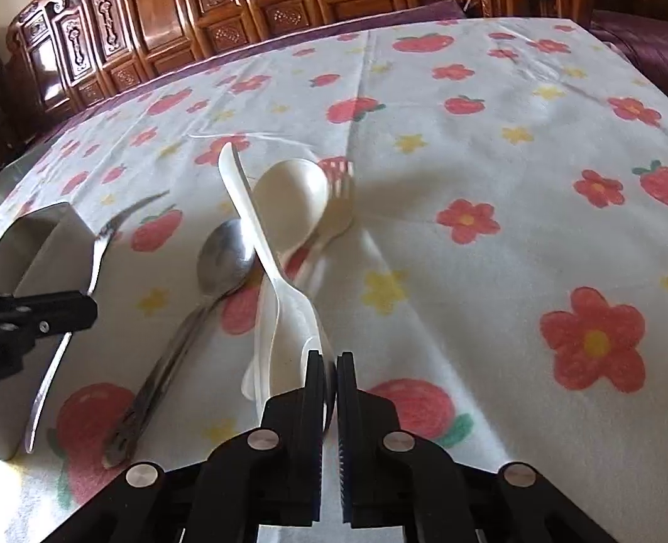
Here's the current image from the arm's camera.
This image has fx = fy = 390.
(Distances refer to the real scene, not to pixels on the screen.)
Prompt: Measure the spot at pixel (477, 362) to the spot at pixel (529, 340), straight line. A rough figure will do. Answer in a sentence.
Response: Going straight from the spot at pixel (477, 362) to the spot at pixel (529, 340) covers 26 millimetres.

Prompt: the spot at pixel (477, 362) further from lens than the spot at pixel (149, 269)
Response: no

Prompt: Does the spot at pixel (529, 340) lie farther from the camera than the spot at pixel (58, 366)?
Response: no

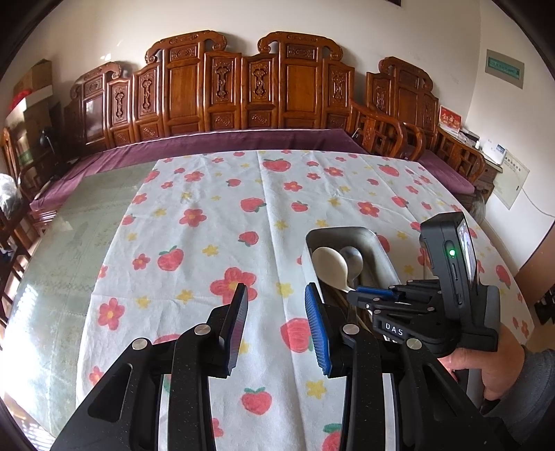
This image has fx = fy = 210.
Prompt: Measure the spot at pixel (117, 101) to the spot at pixel (379, 311), straight line. A rough figure will do. Answer in a sentence.
Response: Going straight from the spot at pixel (117, 101) to the spot at pixel (379, 311) covers 1639 millimetres.

Prompt: the spot at pixel (272, 365) further from lens than the spot at pixel (371, 355)
Response: yes

Prompt: Does the spot at pixel (423, 256) lie farther from the camera than the spot at pixel (117, 101)?
Response: no

